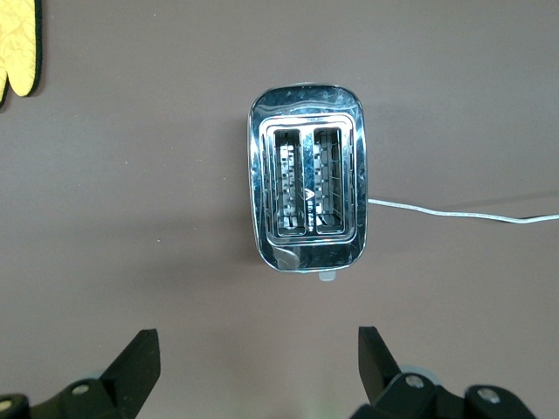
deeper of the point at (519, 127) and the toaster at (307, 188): The point at (519, 127).
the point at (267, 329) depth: 0.653 m.
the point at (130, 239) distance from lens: 0.629 m.
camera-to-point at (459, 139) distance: 0.601 m.
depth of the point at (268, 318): 0.650 m.
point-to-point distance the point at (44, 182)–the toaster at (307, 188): 0.498 m.
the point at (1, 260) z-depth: 0.633 m.
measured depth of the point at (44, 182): 0.614 m.
